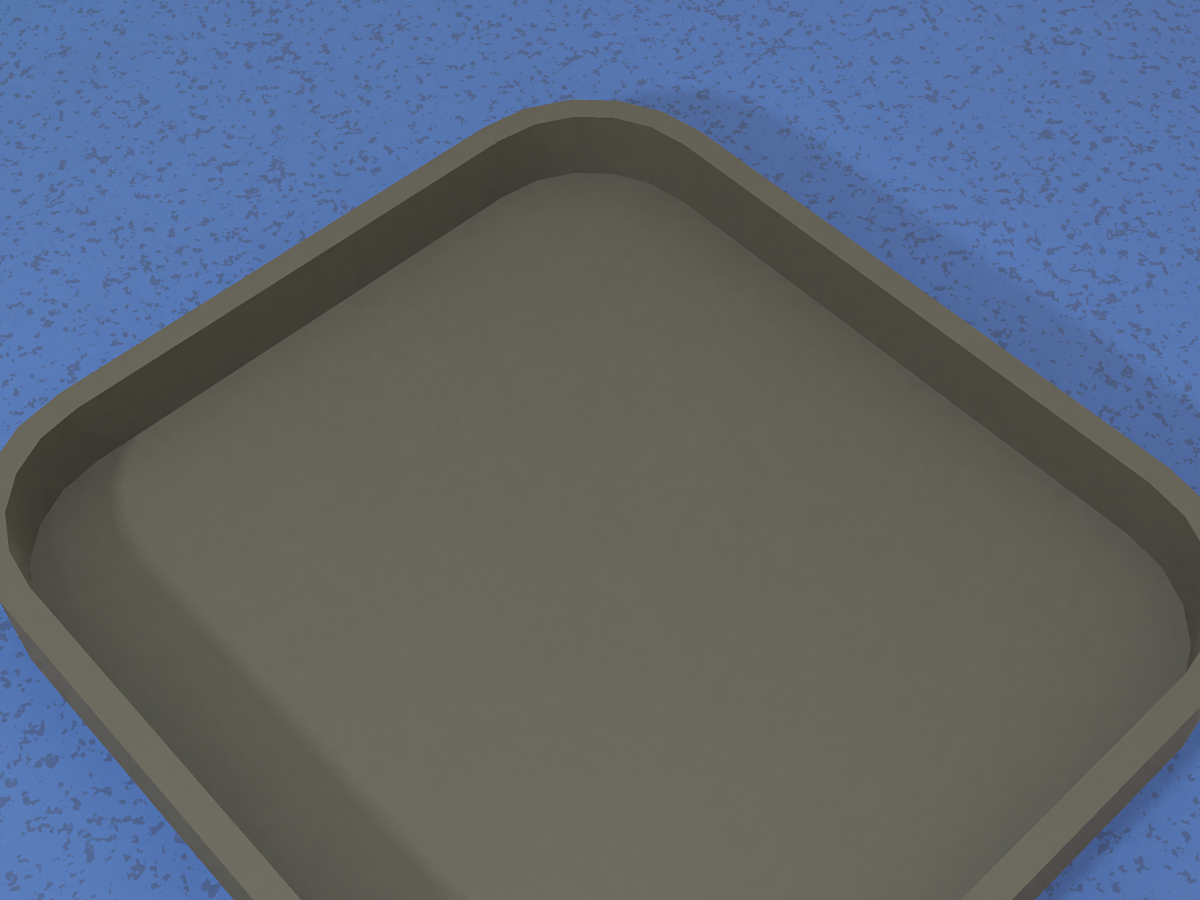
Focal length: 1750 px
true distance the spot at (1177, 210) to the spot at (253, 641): 0.21 m.
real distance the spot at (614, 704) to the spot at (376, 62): 0.17 m.
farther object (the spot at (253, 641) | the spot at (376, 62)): The spot at (376, 62).
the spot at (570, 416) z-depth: 0.33 m.
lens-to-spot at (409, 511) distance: 0.32 m.
